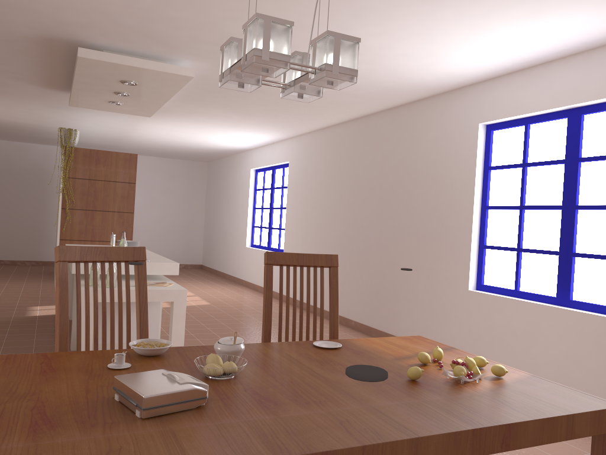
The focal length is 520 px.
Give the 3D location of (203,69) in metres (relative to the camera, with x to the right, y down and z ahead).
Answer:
(-0.88, -1.40, 4.62)

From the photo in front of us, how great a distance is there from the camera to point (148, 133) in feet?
27.6

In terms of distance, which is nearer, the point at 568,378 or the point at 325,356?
the point at 325,356

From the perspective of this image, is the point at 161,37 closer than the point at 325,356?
No

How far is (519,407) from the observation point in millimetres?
1387

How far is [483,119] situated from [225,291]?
549 cm

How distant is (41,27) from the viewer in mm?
3818

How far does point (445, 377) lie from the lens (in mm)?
1628

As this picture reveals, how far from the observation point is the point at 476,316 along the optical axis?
14.5 feet

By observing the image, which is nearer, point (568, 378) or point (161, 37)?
point (568, 378)

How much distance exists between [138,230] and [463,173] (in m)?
8.71

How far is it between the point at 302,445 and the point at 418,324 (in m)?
4.21

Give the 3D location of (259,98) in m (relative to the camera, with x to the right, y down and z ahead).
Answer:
(-0.46, -1.38, 5.61)

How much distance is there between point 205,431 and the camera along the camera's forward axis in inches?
43.4

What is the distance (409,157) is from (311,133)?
2362 millimetres

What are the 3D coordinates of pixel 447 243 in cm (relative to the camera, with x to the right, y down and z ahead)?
(131, 14, 479)

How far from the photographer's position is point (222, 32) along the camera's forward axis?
3.69m

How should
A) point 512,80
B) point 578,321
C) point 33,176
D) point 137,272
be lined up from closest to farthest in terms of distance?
1. point 137,272
2. point 578,321
3. point 512,80
4. point 33,176

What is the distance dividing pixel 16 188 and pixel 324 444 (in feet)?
37.0

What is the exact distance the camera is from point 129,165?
707 centimetres

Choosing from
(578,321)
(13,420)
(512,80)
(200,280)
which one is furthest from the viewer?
(200,280)

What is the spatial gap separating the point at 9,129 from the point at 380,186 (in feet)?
22.3

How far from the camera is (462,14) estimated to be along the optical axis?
314 cm
